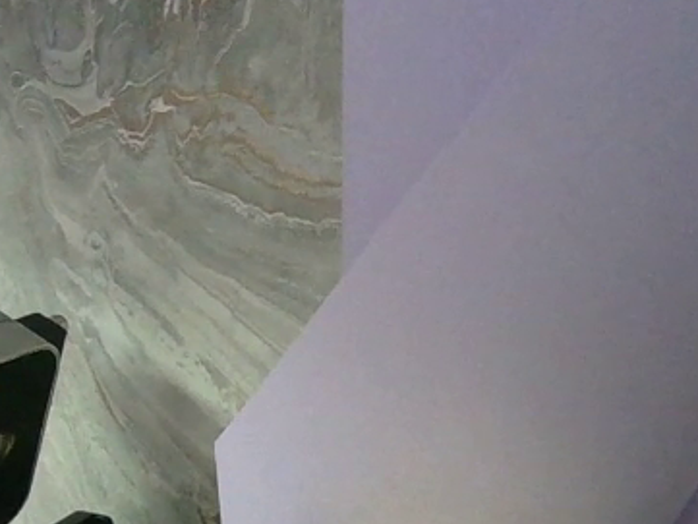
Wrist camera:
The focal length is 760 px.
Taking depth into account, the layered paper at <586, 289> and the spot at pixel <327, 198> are 0.050 metres apart.
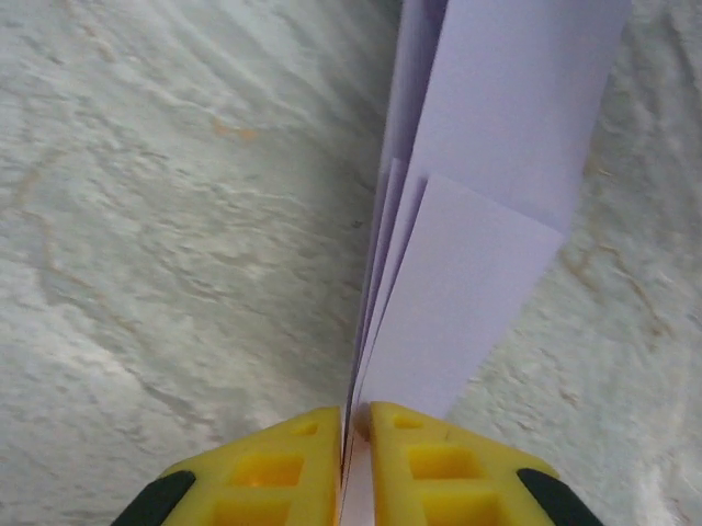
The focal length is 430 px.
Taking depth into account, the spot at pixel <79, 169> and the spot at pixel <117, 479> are 0.087 metres apart.
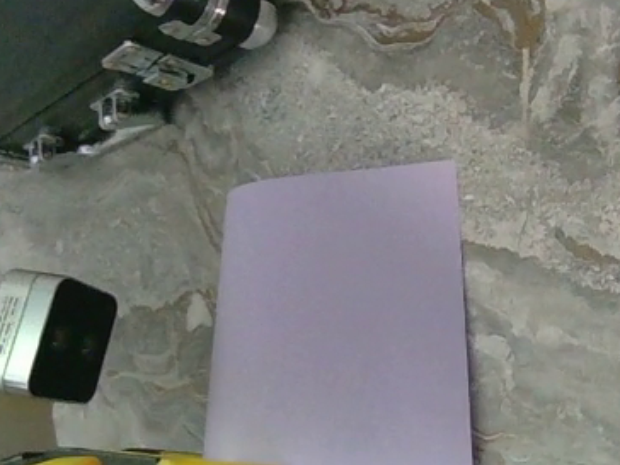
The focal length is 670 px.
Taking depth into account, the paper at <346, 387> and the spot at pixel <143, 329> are 0.176 metres apart.
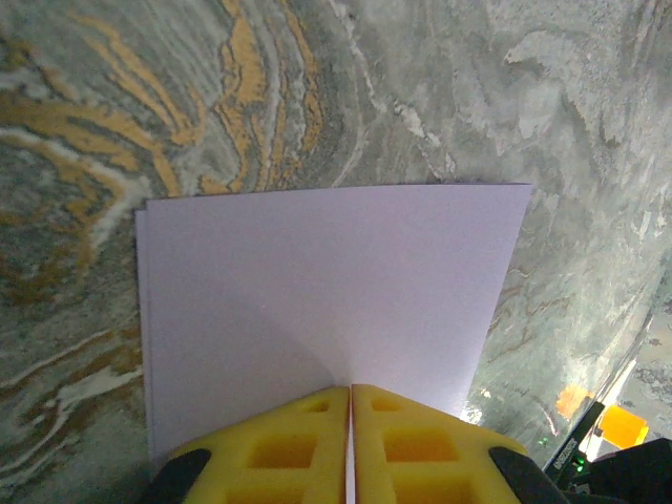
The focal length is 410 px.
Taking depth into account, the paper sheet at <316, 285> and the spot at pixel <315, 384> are 0.023 metres apart.
